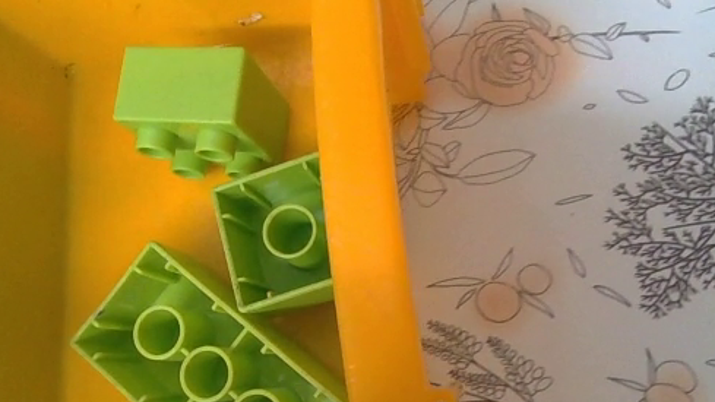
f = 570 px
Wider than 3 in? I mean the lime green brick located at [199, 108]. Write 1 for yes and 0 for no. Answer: 0
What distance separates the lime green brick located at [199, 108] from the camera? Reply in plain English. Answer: The lime green brick located at [199, 108] sits 133 mm from the camera.
